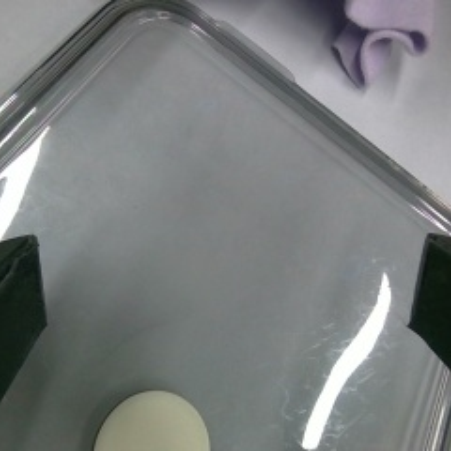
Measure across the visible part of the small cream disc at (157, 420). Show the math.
Real size ≈ 2.9 cm
Opposite edges: (106, 420), (202, 420)
Apparent size = 202 - 106 = 96 px
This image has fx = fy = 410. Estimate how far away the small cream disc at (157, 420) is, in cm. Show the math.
Depth = focal length × real size / apparent size = 410 × 2.9 / 96 = 12.4 cm
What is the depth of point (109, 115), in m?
0.15
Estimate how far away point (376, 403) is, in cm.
15.3
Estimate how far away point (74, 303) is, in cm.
12.8
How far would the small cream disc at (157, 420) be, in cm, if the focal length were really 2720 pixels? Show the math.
Depth = focal length × real size / apparent size = 2720 × 2.9 / 96 = 82.2 cm
